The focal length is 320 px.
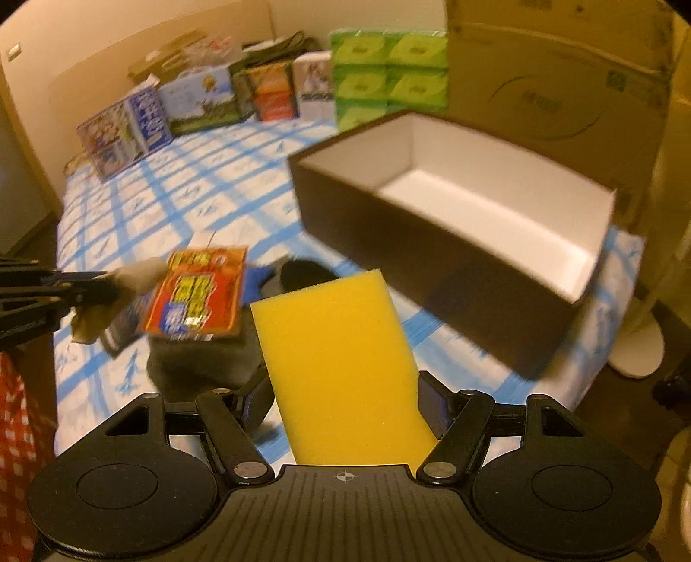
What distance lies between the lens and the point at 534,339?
23.3cm

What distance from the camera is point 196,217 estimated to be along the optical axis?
1.692 ft

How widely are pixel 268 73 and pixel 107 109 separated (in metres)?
0.514

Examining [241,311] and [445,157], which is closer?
[241,311]

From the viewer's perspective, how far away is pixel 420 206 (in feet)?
1.507

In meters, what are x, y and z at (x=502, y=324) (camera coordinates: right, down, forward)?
(0.136, 0.022, 0.254)

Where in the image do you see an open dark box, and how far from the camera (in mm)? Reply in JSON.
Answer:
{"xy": [432, 259], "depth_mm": 278}

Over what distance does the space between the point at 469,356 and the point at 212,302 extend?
0.268m

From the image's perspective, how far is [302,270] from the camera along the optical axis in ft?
1.204

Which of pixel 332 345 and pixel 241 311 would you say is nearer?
pixel 332 345

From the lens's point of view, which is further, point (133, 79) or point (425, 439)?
point (133, 79)

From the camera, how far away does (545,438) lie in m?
0.061

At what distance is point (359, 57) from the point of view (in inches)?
21.45

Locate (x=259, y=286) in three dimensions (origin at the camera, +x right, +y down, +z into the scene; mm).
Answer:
(-95, -14, 356)

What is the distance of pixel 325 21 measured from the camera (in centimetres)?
113.7

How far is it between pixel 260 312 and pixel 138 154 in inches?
40.23

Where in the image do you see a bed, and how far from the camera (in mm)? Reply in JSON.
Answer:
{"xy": [181, 202], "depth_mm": 564}

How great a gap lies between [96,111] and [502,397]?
1910 mm

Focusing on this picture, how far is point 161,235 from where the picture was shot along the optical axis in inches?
19.56
